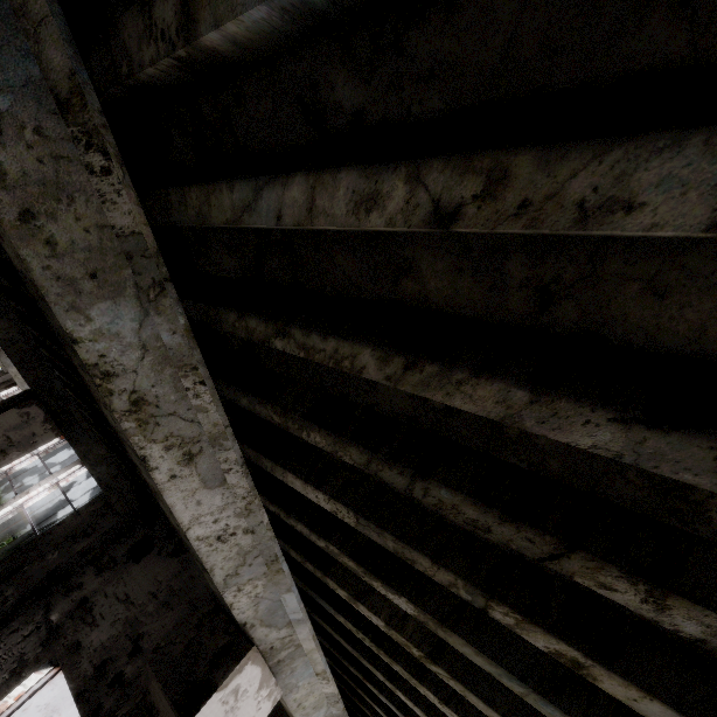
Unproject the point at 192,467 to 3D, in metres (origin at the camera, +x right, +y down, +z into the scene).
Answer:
(-0.89, 0.58, 1.99)

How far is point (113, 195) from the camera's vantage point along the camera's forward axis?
53.6 inches

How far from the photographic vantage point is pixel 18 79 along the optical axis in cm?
115

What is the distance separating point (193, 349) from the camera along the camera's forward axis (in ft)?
5.60

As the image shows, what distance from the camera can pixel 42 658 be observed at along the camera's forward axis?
233 inches

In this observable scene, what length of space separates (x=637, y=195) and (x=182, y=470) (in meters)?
2.12

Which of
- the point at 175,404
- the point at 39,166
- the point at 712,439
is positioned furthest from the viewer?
the point at 175,404

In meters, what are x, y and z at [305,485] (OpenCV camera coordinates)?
(-0.31, 0.73, 2.15)

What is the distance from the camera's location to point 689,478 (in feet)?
2.64

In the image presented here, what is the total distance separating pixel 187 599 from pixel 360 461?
6.70 meters

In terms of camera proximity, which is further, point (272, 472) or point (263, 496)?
point (263, 496)

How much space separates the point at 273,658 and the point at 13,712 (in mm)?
5985

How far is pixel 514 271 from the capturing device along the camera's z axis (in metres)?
0.99

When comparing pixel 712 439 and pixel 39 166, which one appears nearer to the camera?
pixel 712 439

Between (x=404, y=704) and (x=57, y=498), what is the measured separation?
27.9 meters

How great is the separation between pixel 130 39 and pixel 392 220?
1.17m

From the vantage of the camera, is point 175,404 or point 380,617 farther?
point 380,617

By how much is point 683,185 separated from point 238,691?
3533mm

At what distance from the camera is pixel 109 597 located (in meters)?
6.63

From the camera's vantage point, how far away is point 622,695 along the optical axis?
1285mm

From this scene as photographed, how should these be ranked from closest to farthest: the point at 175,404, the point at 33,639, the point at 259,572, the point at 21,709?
the point at 175,404, the point at 259,572, the point at 21,709, the point at 33,639

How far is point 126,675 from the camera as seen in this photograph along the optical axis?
557cm

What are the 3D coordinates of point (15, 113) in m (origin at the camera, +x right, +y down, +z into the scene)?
(-1.11, -0.79, 1.18)
